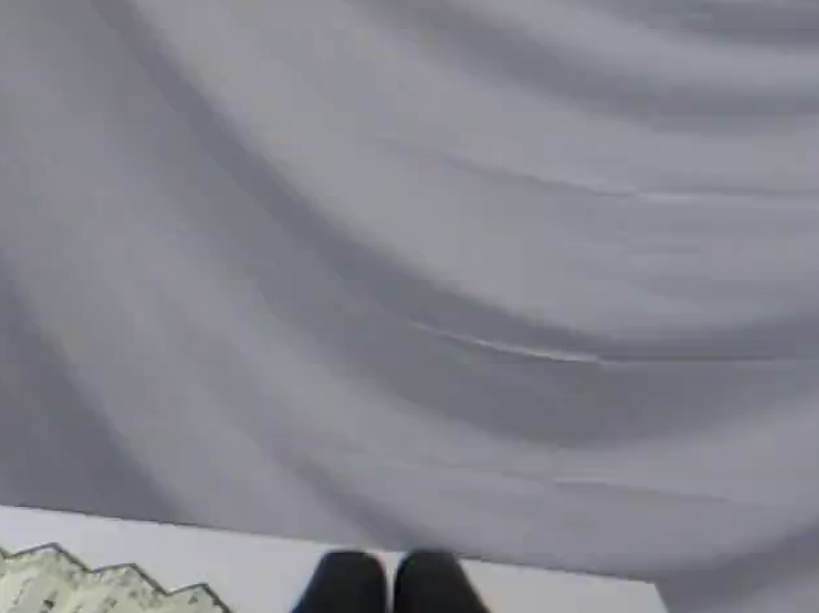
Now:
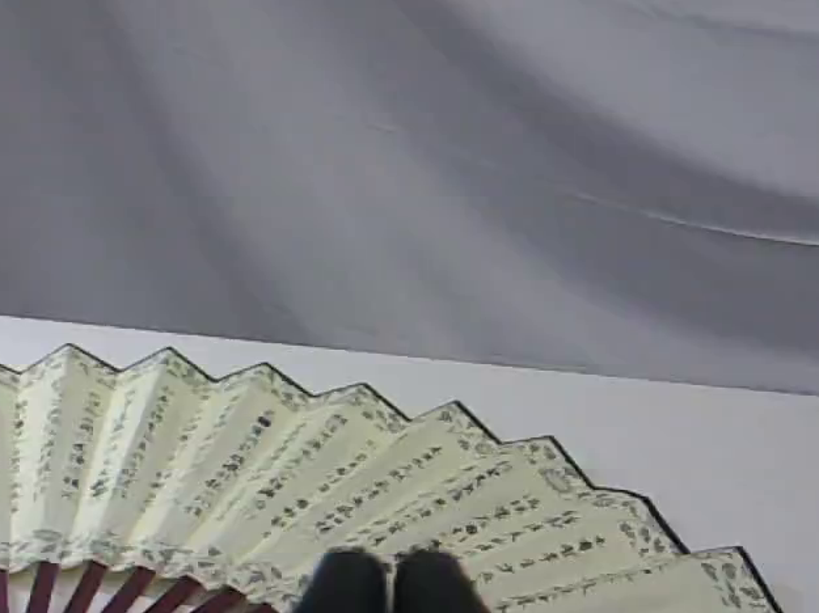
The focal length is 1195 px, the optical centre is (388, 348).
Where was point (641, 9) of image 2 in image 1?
[408, 156]
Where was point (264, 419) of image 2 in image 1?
[49, 601]
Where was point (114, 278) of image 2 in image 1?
out of view
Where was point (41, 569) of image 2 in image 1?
out of view
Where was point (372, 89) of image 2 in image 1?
[171, 208]
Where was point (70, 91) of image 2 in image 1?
out of view
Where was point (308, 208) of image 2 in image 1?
[109, 307]
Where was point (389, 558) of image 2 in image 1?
out of view
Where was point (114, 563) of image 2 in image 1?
out of view
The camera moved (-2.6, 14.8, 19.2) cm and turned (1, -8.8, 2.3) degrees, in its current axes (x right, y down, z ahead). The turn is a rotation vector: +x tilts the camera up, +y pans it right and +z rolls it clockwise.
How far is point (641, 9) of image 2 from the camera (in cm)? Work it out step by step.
Same point in image 1: (408, 156)
Lens distortion: small
With the camera's turn undone = (408, 156) rotated by (-1, 8.8, -2.3) degrees = (586, 170)
Parallax in y = 170 − 9 = 161 px
Pixels from centre = 170 − 348 = -178 px
Depth = (focal length × move down − pixels from centre × move ahead) / parallax = (1195 × 14.8 − (-178) × 19.2) / 161 = (17686 − (-3417.6)) / 161 = 21103.6 / 161 = 131.1 cm
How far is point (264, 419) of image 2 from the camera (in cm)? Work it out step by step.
Same point in image 1: (49, 601)
Lens distortion: small
With the camera's turn undone = (49, 601) rotated by (-1, 8.8, -2.3) degrees = (250, 624)
Parallax in y = 624 − 419 = 205 px
Pixels from centre = 624 − 348 = 276 px
Depth = (focal length × move down − pixels from centre × move ahead) / parallax = (1195 × 14.8 − 276 × 19.2) / 205 = (17686 − 5299.2) / 205 = 12386.8 / 205 = 60.4 cm
